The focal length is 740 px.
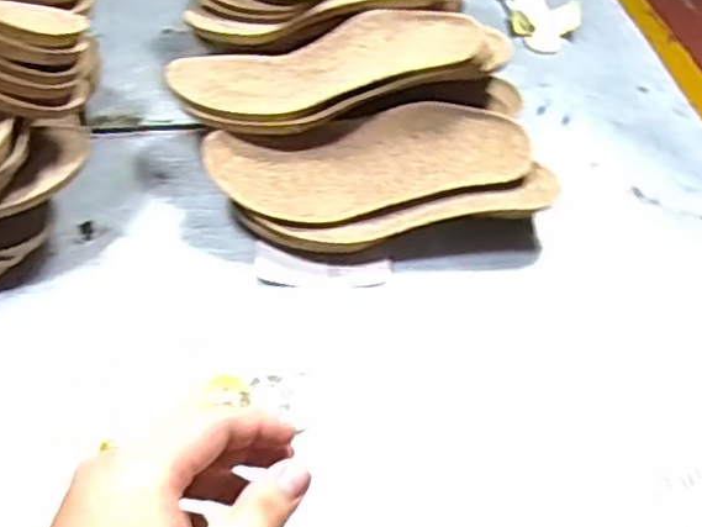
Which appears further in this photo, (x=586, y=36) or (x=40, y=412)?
(x=586, y=36)

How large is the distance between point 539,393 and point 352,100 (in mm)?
259

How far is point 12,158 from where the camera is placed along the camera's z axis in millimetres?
495

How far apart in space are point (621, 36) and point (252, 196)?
49.1 cm

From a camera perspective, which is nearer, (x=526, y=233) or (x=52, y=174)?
(x=52, y=174)

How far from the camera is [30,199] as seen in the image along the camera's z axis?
512 millimetres

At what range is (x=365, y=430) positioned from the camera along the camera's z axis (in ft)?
1.639

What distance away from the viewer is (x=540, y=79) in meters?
0.777

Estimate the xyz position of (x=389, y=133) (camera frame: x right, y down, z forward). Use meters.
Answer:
(0.030, -0.102, 0.584)

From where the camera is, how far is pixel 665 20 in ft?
5.610

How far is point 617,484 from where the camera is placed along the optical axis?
0.490m

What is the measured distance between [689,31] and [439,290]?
142.6cm

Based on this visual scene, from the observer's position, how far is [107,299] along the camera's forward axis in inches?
21.76

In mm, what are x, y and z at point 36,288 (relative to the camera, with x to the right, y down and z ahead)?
(-237, 19, 559)

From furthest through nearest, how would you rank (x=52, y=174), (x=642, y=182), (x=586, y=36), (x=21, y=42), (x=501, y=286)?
(x=586, y=36) → (x=642, y=182) → (x=501, y=286) → (x=52, y=174) → (x=21, y=42)

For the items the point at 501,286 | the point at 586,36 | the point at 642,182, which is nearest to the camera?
the point at 501,286

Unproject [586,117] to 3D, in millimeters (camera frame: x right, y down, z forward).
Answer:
(229, -142, 721)

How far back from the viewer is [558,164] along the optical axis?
68.8 cm

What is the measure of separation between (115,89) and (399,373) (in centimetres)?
40.3

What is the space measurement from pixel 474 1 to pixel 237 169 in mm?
436

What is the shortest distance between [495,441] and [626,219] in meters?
0.252

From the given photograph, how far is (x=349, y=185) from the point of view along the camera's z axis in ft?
1.909

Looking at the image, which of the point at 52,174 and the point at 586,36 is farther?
the point at 586,36
